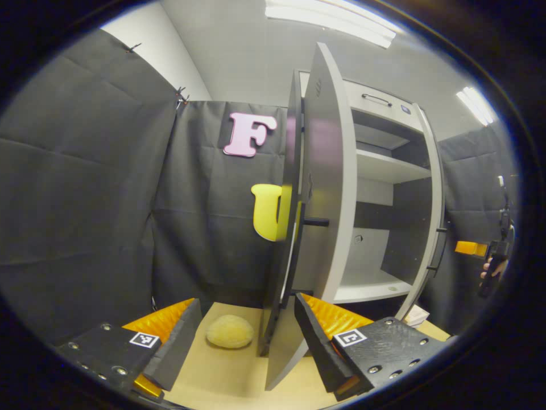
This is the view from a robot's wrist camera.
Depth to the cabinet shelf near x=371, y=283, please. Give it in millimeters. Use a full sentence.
The picture puts the cabinet shelf near x=371, y=283 at a depth of 545 millimetres.

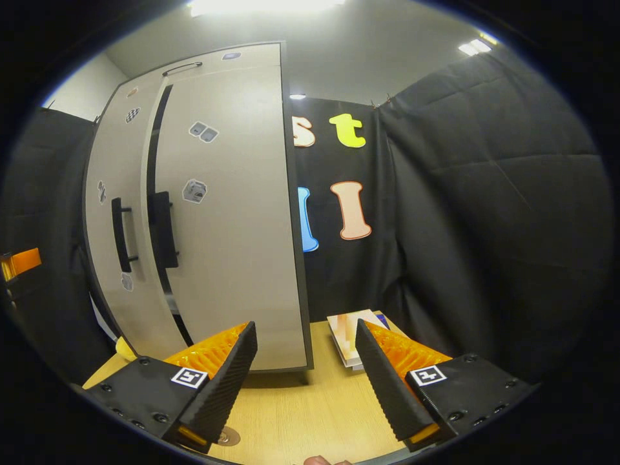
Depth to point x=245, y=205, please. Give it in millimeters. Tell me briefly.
The picture puts point x=245, y=205 at a depth of 350 millimetres.

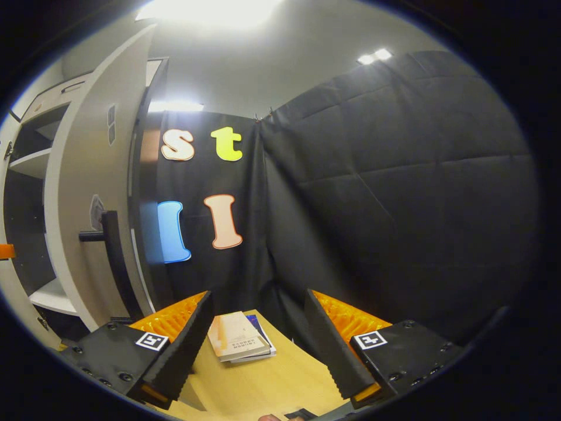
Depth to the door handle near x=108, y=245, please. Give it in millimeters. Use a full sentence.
The picture puts the door handle near x=108, y=245 at a depth of 94 millimetres.

